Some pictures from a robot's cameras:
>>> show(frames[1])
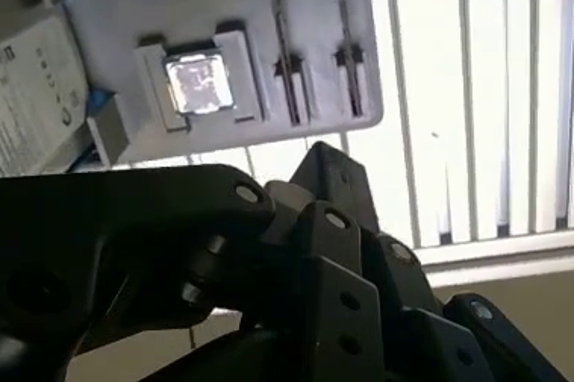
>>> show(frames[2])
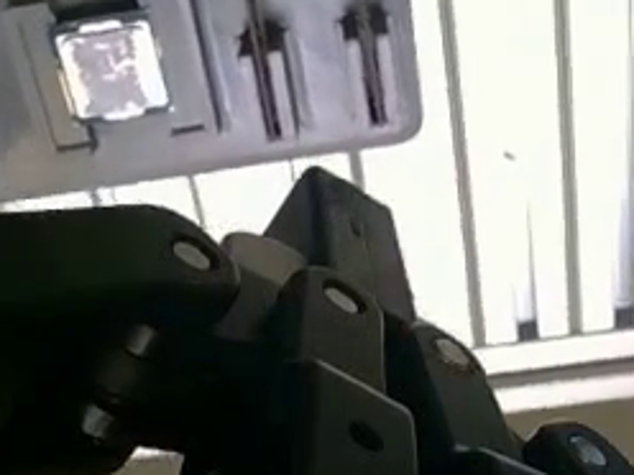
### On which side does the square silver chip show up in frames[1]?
left

